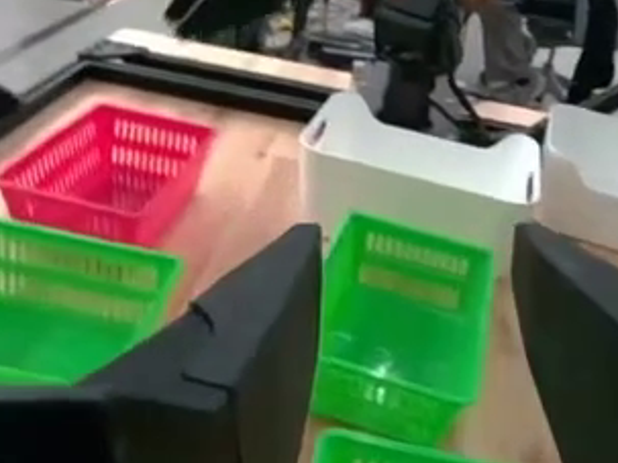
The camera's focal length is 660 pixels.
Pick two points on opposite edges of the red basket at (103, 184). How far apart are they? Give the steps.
True span ≈ 13.1 cm
Opposite edges: (27, 154), (192, 190)
Span in pixels = √((192 - 27)² + (190 - 154)²) = 169 px
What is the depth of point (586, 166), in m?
0.70
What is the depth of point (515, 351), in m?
0.48
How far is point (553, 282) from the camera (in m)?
0.09
